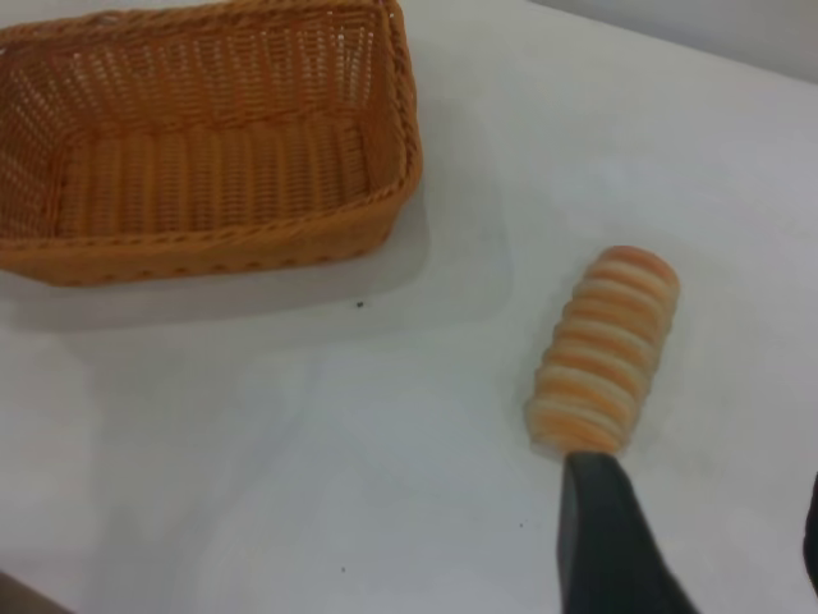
In this wrist-camera shot, is the basket at pixel (228,137) to the right or the left of the striped bread? left
Is the striped bread narrow enough to fit between gripper fingers opened all the way to 0.1 m? yes
Down or up in the picture: which way must the basket at pixel (228,137) go to end up at the striped bread? down
